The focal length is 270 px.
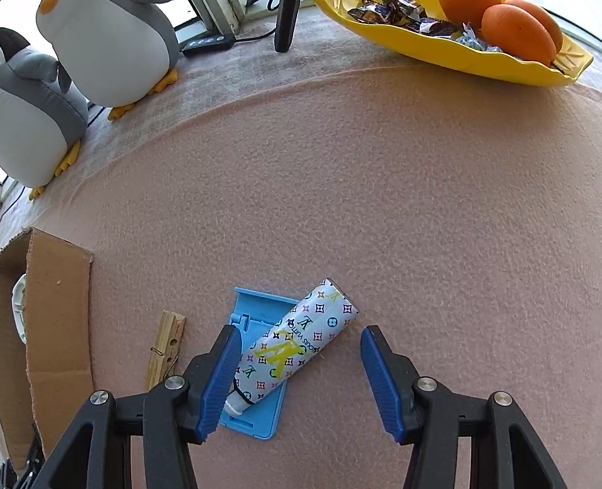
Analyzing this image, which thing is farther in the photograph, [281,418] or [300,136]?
[300,136]

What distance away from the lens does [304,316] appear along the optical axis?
11.8 centimetres

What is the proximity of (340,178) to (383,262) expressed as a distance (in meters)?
0.05

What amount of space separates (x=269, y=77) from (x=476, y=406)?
0.26 meters

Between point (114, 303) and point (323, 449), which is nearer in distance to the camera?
point (323, 449)

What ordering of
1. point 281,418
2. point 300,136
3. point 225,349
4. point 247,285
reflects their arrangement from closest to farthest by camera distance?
point 225,349, point 281,418, point 247,285, point 300,136

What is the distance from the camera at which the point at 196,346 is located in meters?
0.14

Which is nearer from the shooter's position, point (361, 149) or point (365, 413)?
point (365, 413)

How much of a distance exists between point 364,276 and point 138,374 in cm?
15.7

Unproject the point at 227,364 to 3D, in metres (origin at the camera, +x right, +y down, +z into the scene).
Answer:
(-0.028, 0.045, 0.092)

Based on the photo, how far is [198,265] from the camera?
0.508ft

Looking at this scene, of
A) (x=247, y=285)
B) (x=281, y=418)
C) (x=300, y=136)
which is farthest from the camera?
(x=300, y=136)

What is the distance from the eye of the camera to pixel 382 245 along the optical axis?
13.6 cm

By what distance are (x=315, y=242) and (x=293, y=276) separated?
0.071ft

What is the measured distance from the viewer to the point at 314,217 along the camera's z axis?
148 millimetres

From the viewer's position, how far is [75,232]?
19.9 cm

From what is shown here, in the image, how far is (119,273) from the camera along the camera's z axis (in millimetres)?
168

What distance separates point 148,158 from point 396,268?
21.0 centimetres

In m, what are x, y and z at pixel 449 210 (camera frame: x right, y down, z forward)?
(0.082, -0.020, 0.133)

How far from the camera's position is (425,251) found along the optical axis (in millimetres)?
130

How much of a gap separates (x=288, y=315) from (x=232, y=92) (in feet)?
0.63

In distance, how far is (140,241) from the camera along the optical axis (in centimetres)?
17.2

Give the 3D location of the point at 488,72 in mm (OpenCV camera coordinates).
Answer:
(128, -122, 124)
